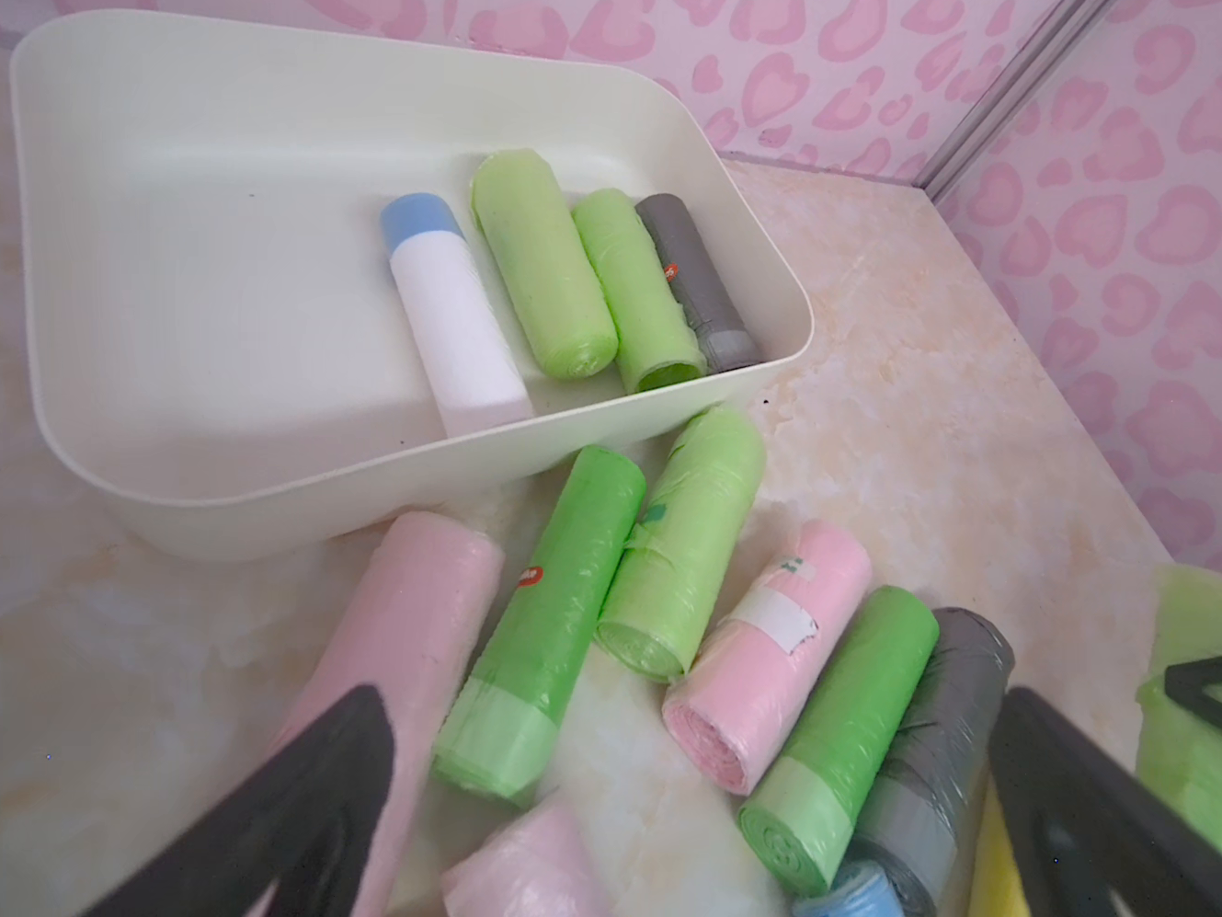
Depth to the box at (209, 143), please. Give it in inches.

Maybe 13.8 inches.

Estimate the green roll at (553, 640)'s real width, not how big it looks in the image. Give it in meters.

About 0.038 meters, judging by the image.

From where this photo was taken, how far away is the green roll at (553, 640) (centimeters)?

The green roll at (553, 640) sits about 26.0 centimeters away.

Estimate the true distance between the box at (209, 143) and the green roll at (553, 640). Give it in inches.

Around 12.8 inches.

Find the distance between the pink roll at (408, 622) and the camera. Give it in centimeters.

23.8 centimeters or so.

